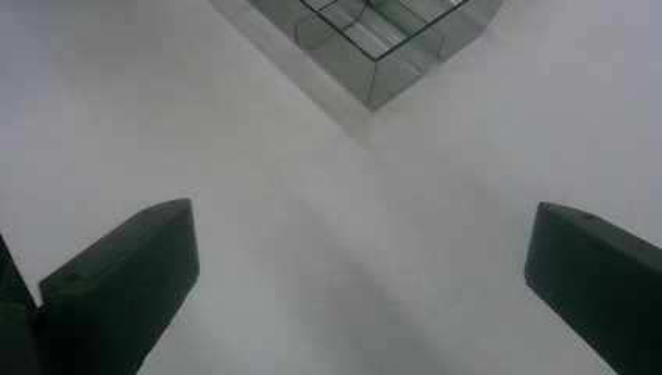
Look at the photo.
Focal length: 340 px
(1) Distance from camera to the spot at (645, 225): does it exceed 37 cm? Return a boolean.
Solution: false
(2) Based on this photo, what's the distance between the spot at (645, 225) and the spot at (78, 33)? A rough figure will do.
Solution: 35 cm
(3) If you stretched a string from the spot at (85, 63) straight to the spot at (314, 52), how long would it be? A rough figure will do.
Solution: 14 cm
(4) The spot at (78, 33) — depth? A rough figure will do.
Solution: 22 cm
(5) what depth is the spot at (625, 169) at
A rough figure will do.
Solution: 19 cm
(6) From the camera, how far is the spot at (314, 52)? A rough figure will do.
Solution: 20 cm
